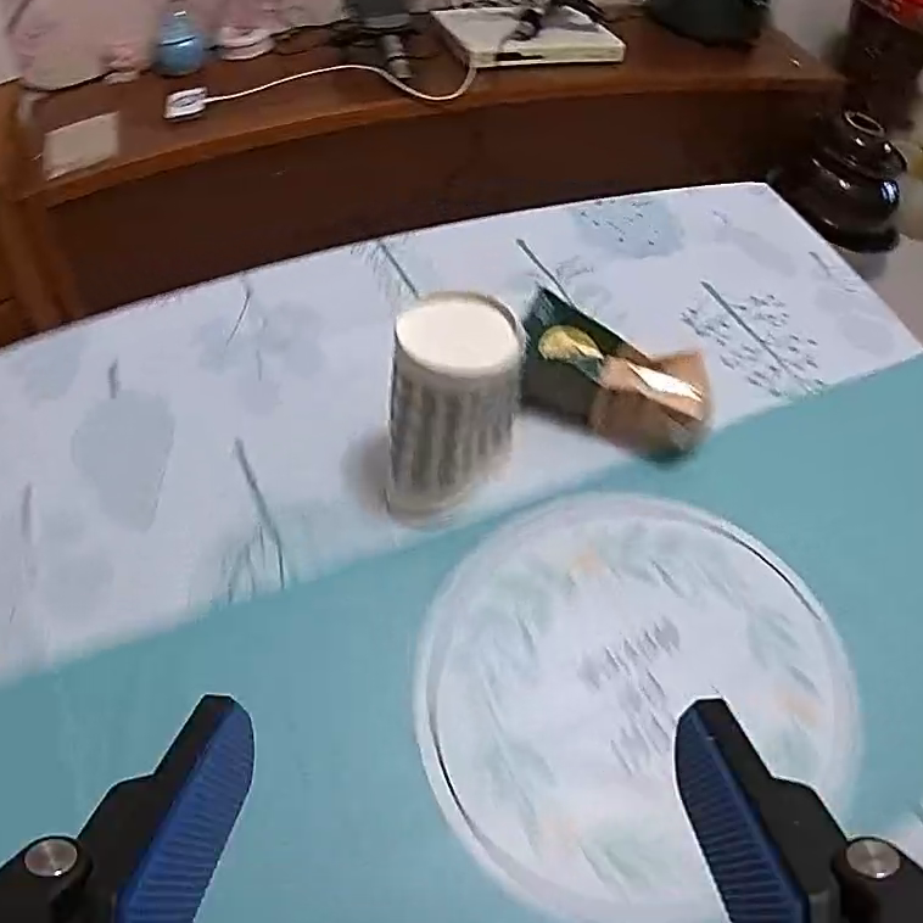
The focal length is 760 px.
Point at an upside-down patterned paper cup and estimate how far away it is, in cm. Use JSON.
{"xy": [448, 403], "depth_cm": 30.7}
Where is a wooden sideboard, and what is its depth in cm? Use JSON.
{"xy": [364, 139], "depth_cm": 116.2}
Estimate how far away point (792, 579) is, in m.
0.35
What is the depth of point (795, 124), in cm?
150.4
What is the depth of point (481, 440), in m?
0.34
